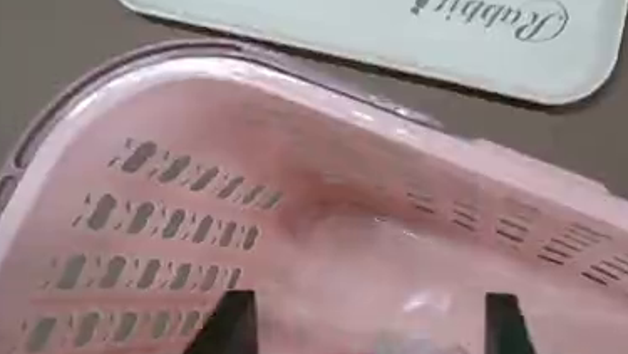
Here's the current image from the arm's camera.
| TCP correction for the pink basket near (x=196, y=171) (inches; count right and down as positive) | (-3.0, -0.5) |
| the pink basket forward offset from the jaw tips along the gripper's pointing direction (inches) | 4.0 |
